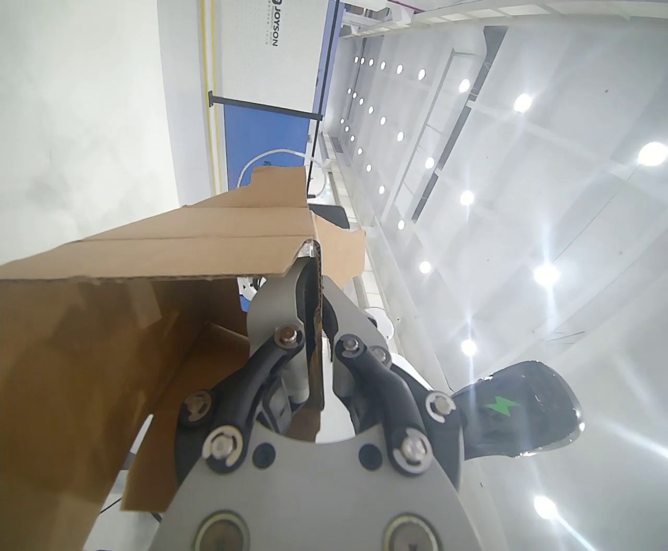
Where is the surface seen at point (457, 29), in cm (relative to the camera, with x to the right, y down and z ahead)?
(266.3, -483.1, 440.6)

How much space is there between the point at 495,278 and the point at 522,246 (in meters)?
0.644

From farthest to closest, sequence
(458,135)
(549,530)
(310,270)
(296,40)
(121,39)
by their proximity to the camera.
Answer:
(458,135) → (549,530) → (296,40) → (121,39) → (310,270)

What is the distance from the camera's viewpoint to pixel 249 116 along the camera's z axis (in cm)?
261.3

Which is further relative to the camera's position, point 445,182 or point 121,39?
point 445,182

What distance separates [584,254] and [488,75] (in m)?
3.398

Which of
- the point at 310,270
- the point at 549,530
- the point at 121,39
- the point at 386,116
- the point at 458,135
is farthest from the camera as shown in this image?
the point at 386,116

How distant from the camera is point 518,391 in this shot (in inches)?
18.31

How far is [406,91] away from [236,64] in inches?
217.50

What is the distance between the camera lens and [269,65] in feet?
7.578

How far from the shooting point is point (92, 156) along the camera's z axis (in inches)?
12.77

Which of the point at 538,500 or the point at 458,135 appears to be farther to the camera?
the point at 458,135

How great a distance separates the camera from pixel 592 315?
113.00 inches

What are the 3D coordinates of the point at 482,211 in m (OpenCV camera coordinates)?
(2.860, -1.196, 4.270)

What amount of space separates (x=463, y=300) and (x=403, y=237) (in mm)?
2235

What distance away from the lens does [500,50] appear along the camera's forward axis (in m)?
3.752

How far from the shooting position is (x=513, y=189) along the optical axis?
12.368 ft

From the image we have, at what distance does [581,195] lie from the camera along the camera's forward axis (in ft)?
9.663

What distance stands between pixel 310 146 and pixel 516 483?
5437mm

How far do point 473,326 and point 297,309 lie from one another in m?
5.171

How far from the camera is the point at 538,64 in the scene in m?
3.238

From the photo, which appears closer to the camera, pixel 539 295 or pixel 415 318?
pixel 539 295

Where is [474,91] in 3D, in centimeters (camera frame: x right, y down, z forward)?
(288.2, -350.6, 438.7)
